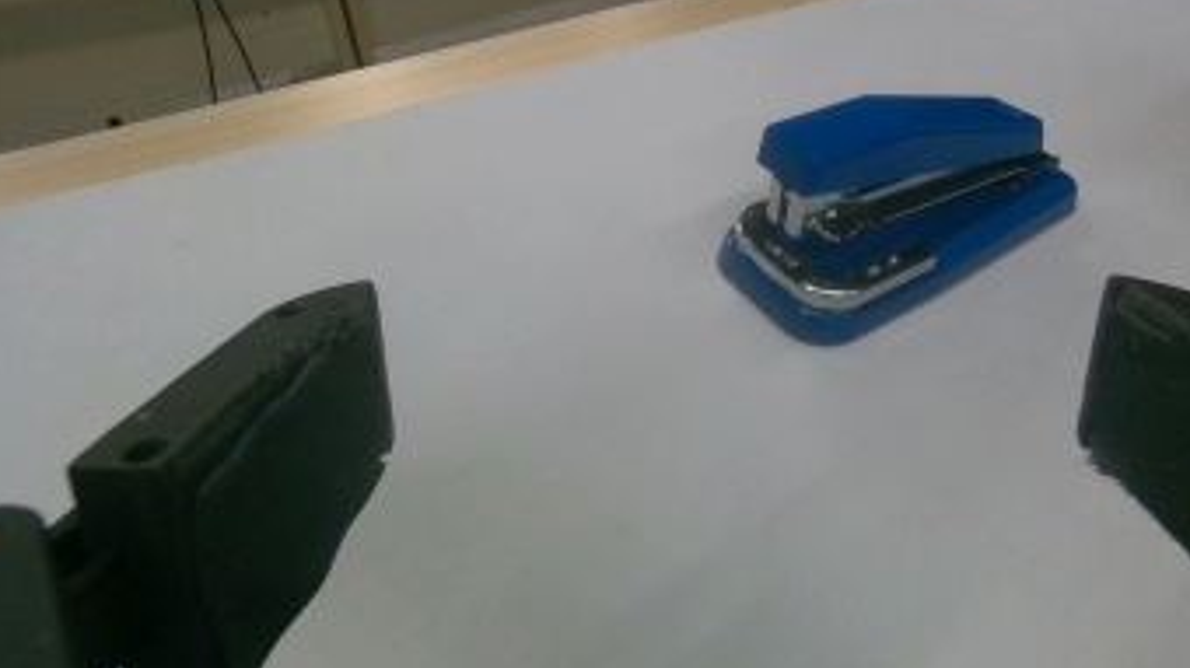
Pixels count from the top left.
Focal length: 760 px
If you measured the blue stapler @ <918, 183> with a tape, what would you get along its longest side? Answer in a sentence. In real life, the blue stapler @ <918, 183> is about 11.5 cm long.
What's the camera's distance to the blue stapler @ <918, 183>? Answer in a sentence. From the viewpoint of this photo, the blue stapler @ <918, 183> is 24.6 cm away.
